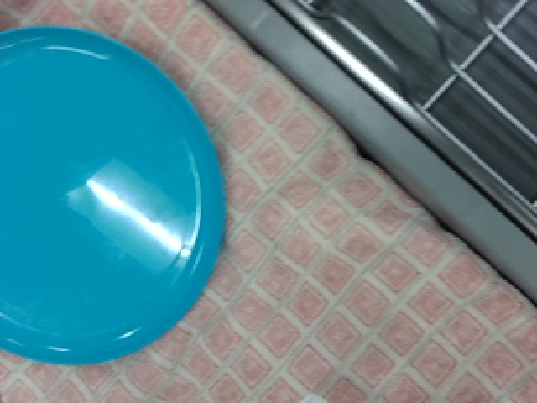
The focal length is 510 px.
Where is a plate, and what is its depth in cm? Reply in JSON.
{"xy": [113, 193], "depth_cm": 27.1}
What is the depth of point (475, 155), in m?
0.315
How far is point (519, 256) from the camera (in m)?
0.232
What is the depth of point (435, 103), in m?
0.317
